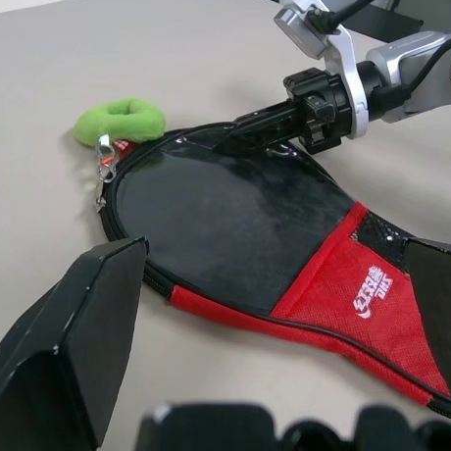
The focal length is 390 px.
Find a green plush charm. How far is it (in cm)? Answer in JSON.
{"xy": [132, 120], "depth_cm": 29.8}
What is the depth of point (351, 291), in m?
0.232
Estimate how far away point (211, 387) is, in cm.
19.6
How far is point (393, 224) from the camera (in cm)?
31.2
